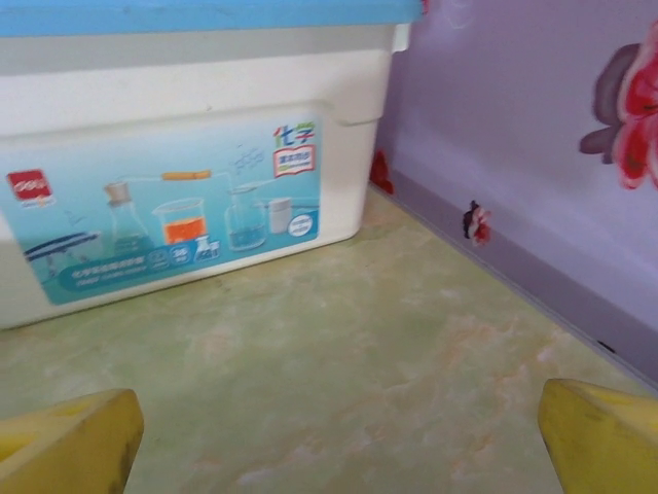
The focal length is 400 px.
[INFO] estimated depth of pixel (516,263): 36.9 centimeters
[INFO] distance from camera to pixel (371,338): 25.0 centimeters
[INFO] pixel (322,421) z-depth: 20.2 centimeters
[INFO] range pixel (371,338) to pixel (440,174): 24.7 centimeters
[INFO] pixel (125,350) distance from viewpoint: 23.8 centimeters
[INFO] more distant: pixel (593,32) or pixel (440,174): Pixel (440,174)
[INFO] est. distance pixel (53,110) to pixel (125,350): 13.6 centimeters
